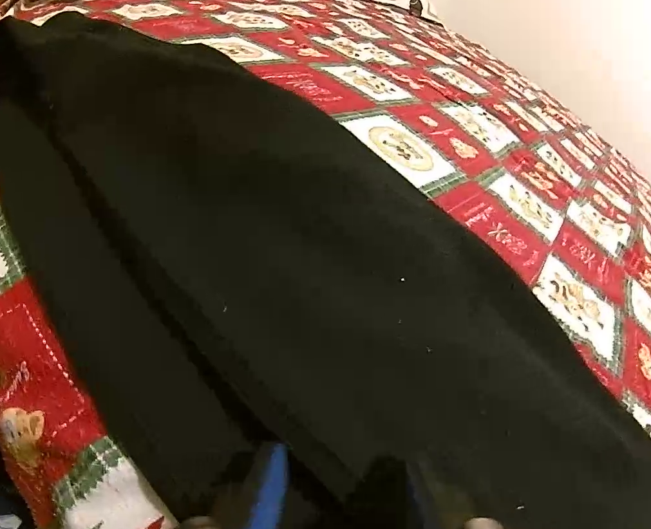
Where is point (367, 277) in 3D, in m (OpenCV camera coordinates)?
(0.017, 0.005, 0.159)

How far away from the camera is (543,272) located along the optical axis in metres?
0.248

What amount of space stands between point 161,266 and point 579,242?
1.140 ft

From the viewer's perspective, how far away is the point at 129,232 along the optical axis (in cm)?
15.6

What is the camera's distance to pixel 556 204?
361 mm

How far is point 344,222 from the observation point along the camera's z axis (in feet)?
0.571

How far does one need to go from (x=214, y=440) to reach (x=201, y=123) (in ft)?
0.505

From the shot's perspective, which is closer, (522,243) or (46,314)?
(46,314)

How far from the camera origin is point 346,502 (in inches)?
4.15

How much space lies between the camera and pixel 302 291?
14.9 cm

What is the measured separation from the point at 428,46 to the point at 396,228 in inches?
28.01

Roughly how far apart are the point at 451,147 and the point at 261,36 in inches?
9.61

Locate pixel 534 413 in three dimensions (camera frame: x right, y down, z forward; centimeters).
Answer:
(8.2, 5.5, 13.2)

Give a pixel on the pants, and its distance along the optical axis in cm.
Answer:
[302,226], 16.8 cm

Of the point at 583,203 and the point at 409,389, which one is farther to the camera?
the point at 583,203

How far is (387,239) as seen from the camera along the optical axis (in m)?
0.173

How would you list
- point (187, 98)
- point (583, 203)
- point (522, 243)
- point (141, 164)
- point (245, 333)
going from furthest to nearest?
point (583, 203) → point (522, 243) → point (187, 98) → point (141, 164) → point (245, 333)

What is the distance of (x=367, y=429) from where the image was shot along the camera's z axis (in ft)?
0.394
